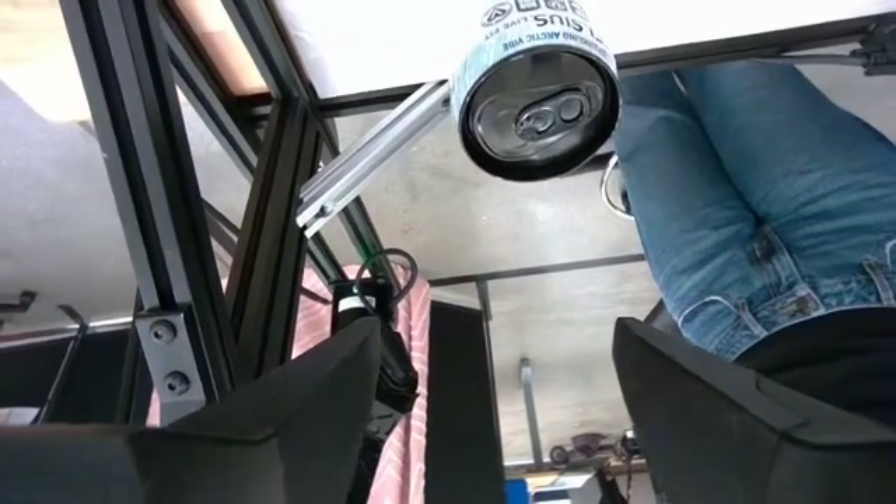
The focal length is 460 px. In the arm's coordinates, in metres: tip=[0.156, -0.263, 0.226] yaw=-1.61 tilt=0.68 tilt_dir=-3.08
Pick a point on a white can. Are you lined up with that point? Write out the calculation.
White can: at (539, 87)
Where the gripper would land if lowered straight down: (461, 106)
Offset right in the picture ~ 0.025 m
Offset up in the picture ~ 0.006 m
Picture right, in the arm's axes = (cos(yaw), sin(yaw)) = (cos(-1.61), sin(-1.61)) = (-0.039, -0.999)
Picture up, in the arm's axes = (-sin(yaw), cos(yaw)) = (0.999, -0.039)
Move = offset right * picture right + offset up * picture up = 0.025 * (-0.039, -0.999) + 0.006 * (0.999, -0.039) = (0.005, -0.025) m
Goal = tip + move = (0.156, -0.263) + (0.005, -0.025) = (0.161, -0.288) m
Distance to move = sqrt(0.005**2 + (-0.025)**2) = 0.025 m
Lined up (within 0.02 m)? 0.025 >= 0.02, so no
